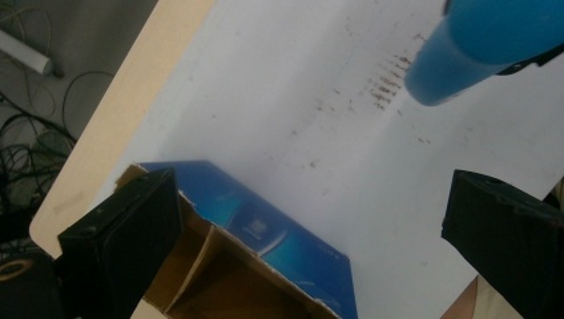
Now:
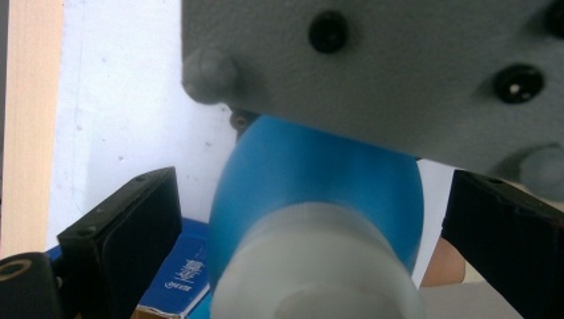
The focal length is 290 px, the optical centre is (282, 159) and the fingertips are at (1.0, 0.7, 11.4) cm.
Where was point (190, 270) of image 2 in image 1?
[258, 227]
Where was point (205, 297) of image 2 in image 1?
[273, 250]
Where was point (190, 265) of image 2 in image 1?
[258, 223]
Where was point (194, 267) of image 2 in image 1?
[261, 226]
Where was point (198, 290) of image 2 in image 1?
[266, 243]
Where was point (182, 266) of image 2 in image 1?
[252, 222]
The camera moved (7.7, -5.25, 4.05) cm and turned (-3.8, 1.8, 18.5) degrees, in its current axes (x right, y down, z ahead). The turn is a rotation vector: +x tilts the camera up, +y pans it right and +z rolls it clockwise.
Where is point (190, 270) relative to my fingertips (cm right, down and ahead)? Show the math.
Same point in image 1: (258, 227)
Lens distortion: small
Without the rotation = (258, 227) rotated by (3.8, -1.8, -18.5) degrees = (269, 213)
Parallax in x = 269 − 190 = 79 px
Pixels from centre = 269 − 282 = -13 px
Depth = (focal length × move right − pixels from centre × move ahead) / parallax = (290 × 7.7 − (-13) × 4.05) / 79 = (2233 − (-52.65)) / 79 = 2285.65 / 79 = 28.9 cm
Right of the camera = (x − centre x) × depth / focal length = (190 − 282) × 28.9 / 290 = -9.2 cm
Down from the camera = (y − centre y) × depth / focal length = (270 − 159) × 28.9 / 290 = 11.1 cm
Offset = (right, down, depth) − fingertips = (-9.2, 11.1, 28.9) − (1.0, 0.7, 11.4) = (-10.2, 10.4, 17.5) cm
Would closing now pinch that exact spot? no
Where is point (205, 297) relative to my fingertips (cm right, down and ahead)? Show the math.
Same point in image 1: (273, 250)
Lens distortion: small
Without the rotation = (273, 250) rotated by (3.8, -1.8, -18.5) degrees = (290, 229)
Parallax in x = 290 − 205 = 85 px
Pixels from centre = 290 − 282 = 8 px
Depth = (focal length × move right − pixels from centre × move ahead) / parallax = (290 × 7.7 − 8 × 4.05) / 85 = (2233 − 32.4) / 85 = 2200.6 / 85 = 25.9 cm
Right of the camera = (x − centre x) × depth / focal length = (205 − 282) × 25.9 / 290 = -6.9 cm
Down from the camera = (y − centre y) × depth / focal length = (297 − 159) × 25.9 / 290 = 12.3 cm
Offset = (right, down, depth) − fingertips = (-6.9, 12.3, 25.9) − (1.0, 0.7, 11.4) = (-7.9, 11.6, 14.5) cm
Would closing now pinch that exact spot? no
